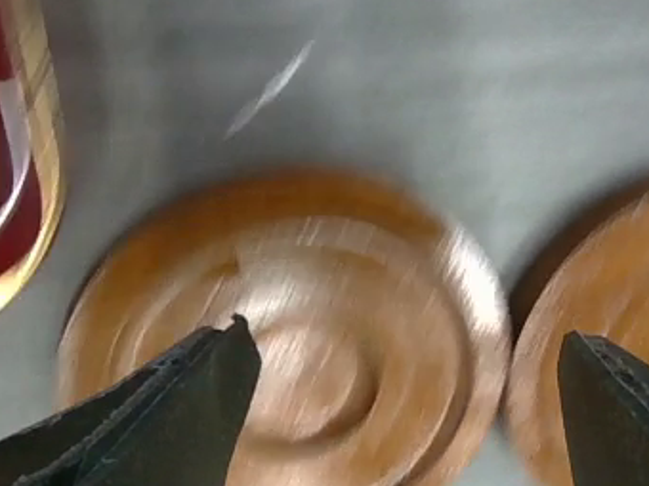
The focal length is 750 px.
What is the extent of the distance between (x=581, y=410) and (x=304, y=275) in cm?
7.8

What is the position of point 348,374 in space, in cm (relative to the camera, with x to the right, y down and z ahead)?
(0.6, 3.3, 19.1)

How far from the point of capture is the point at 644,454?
0.304ft

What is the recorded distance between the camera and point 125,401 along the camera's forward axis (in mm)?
105

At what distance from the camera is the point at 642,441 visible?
9.3 centimetres

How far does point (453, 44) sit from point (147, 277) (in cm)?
8.7

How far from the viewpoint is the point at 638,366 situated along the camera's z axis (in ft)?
0.36

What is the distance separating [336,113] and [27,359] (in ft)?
0.30

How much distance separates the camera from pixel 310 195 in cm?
17.5

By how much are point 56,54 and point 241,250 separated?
0.06 m

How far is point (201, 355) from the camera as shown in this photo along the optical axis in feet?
0.41

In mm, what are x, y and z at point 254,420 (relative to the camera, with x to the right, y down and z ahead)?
(-17, 45, 191)

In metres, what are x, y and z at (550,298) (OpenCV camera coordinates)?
(0.059, 0.014, 0.190)

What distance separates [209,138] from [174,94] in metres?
0.01

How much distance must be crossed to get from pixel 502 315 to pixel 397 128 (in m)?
0.06

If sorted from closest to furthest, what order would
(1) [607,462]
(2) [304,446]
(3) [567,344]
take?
1. (1) [607,462]
2. (3) [567,344]
3. (2) [304,446]

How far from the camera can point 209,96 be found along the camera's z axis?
16.6 cm

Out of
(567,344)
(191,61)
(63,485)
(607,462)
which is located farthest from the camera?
(191,61)

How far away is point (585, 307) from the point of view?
19.3 centimetres

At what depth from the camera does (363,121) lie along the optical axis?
0.570 ft

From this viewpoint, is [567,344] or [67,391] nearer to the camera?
[567,344]

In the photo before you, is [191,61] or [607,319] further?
[607,319]
